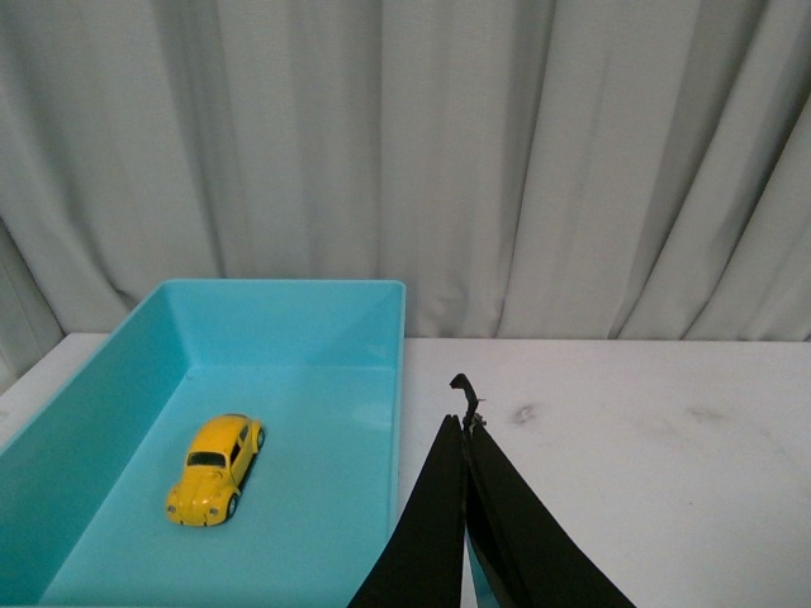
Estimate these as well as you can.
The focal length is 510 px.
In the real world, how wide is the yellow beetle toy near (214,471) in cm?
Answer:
roughly 4.6cm
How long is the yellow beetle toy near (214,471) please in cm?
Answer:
roughly 8.8cm
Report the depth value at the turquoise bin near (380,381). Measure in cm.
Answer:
roughly 51.9cm
